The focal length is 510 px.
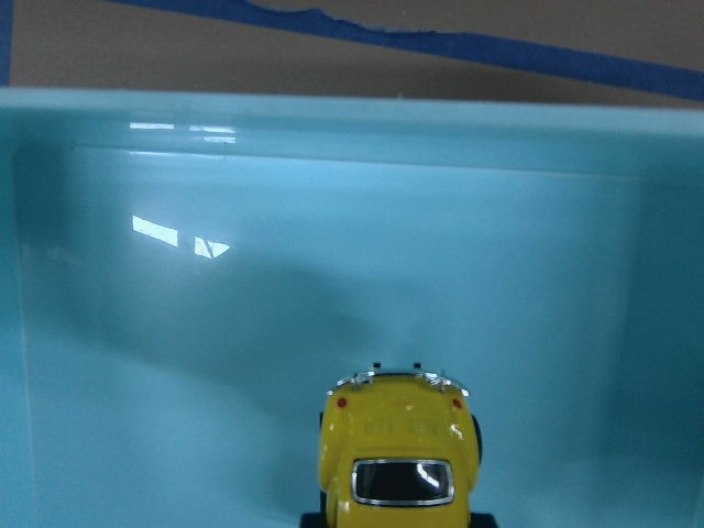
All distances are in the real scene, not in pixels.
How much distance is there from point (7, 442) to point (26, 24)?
18.7 centimetres

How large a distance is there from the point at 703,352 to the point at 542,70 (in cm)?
12.2

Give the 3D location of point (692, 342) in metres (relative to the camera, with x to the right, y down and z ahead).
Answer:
(0.128, 0.030, 0.191)

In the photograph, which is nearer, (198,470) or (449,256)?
(449,256)

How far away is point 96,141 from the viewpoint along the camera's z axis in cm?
20.0

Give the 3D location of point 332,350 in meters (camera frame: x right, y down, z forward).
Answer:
(-0.008, 0.037, 0.210)

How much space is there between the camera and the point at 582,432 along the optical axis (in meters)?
0.203

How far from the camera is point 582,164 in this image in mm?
170

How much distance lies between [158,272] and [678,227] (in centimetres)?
20.4

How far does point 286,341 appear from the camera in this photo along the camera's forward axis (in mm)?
213

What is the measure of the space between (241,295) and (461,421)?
0.371 feet

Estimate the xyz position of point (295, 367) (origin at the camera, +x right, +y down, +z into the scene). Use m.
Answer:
(-0.024, 0.045, 0.214)

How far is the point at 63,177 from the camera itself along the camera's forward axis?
0.214m

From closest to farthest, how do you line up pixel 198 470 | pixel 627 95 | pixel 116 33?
pixel 627 95
pixel 116 33
pixel 198 470

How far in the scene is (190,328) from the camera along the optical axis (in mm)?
217

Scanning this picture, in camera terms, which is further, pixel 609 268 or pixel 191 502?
pixel 191 502

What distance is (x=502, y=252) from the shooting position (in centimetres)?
19.5

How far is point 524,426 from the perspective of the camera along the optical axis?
202 millimetres

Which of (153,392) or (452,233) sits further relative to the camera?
(153,392)

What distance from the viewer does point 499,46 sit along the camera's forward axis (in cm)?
18.6

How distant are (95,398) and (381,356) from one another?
131mm

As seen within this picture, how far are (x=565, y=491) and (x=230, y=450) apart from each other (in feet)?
0.467

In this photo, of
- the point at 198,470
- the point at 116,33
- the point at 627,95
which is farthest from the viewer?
the point at 198,470
